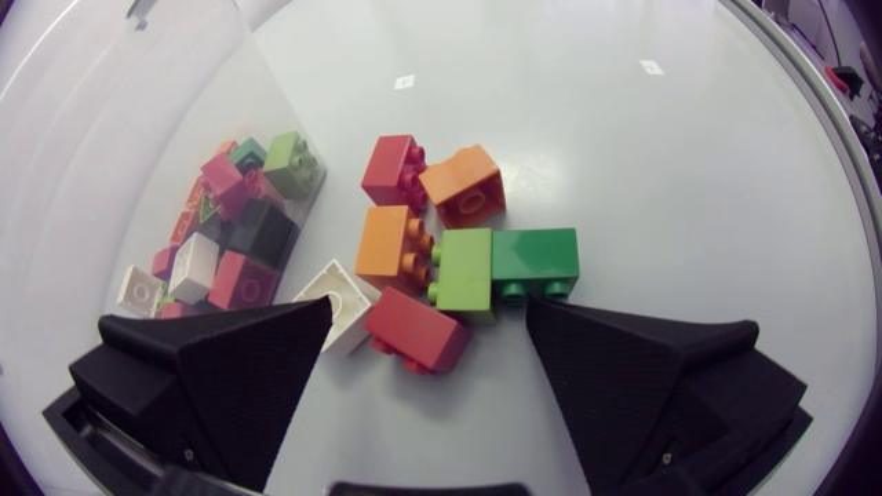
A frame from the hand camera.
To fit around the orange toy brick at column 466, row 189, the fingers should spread 30 millimetres.
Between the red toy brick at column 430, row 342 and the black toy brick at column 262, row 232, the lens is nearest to the red toy brick.
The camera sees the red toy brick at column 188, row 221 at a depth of 103 millimetres.
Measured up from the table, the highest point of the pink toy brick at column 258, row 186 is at 57 millimetres.
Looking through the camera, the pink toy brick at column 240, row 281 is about 139 millimetres away.
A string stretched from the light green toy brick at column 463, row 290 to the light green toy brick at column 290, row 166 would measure 123 millimetres.
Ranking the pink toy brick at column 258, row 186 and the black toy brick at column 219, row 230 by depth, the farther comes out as the pink toy brick.
